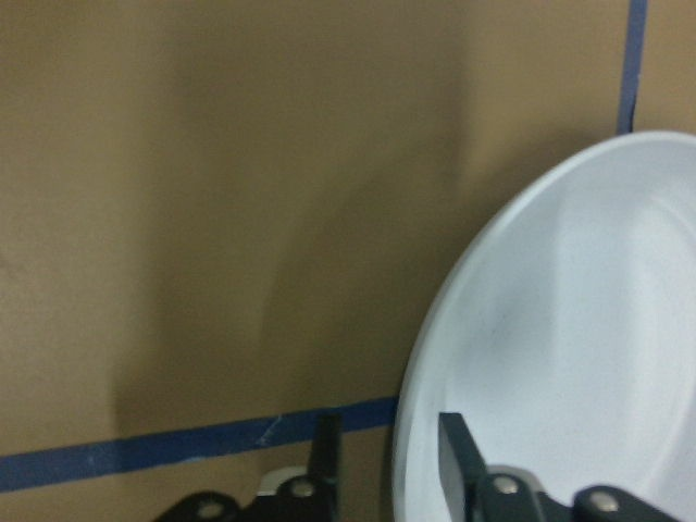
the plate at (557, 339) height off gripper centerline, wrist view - 0.02 meters up
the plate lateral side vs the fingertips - right
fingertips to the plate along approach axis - 0.04 meters
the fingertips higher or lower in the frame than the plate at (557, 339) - lower
